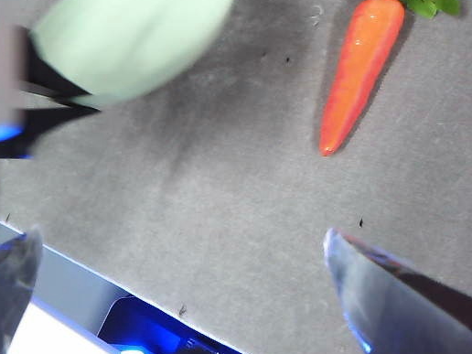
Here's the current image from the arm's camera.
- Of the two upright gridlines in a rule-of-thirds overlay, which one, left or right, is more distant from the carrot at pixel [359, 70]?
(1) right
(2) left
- 2
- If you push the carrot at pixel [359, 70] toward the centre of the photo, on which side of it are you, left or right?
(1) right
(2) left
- 1
